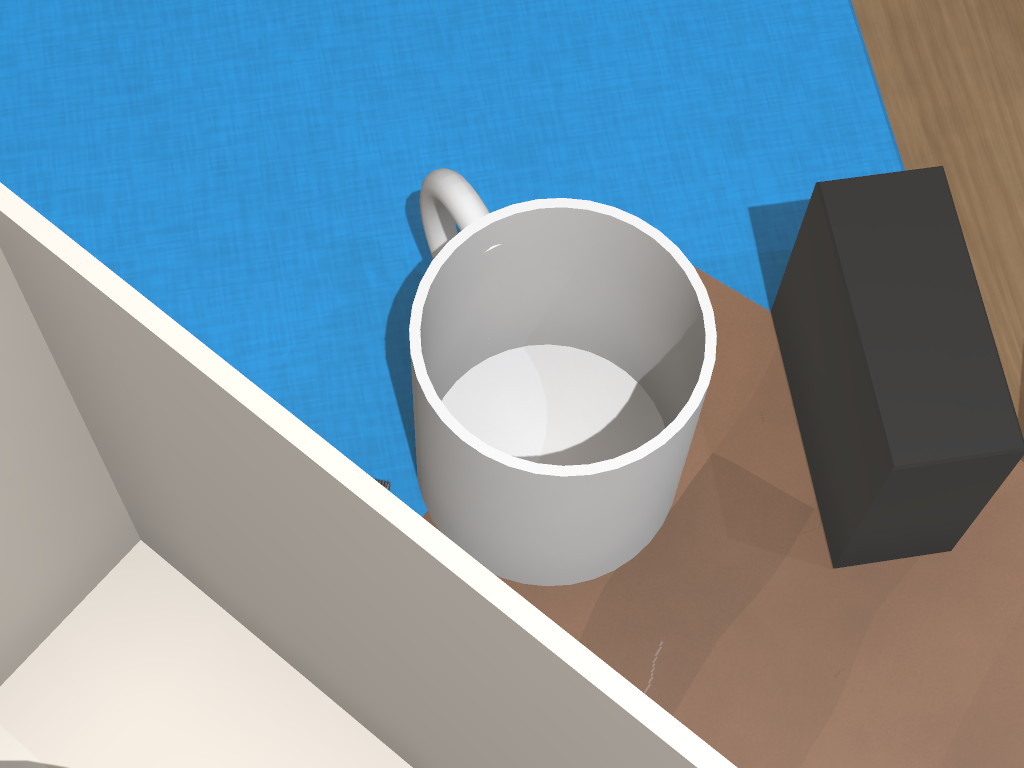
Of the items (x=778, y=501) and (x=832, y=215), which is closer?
(x=832, y=215)

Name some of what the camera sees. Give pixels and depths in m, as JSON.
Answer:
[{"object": "box", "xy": [893, 368], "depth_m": 0.509}]

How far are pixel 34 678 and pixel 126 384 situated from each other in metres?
0.174

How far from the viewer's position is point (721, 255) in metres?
0.620

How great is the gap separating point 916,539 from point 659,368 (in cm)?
9.3

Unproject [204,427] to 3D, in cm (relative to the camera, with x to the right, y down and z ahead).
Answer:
(-6.5, 0.9, 39.3)

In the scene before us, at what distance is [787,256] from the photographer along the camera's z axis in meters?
0.621

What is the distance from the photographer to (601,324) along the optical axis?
0.578 meters

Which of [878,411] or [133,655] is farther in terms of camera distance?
[133,655]

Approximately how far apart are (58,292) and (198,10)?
0.941 feet

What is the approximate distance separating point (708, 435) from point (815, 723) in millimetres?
97

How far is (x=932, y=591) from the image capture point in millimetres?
574

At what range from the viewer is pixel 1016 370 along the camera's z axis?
5.304 ft

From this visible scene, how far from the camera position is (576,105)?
64.2 centimetres

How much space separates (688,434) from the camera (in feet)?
1.673

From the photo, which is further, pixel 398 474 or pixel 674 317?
pixel 398 474

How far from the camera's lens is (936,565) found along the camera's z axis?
578 millimetres

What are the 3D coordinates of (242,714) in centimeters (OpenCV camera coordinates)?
(-8.0, 9.8, 55.0)
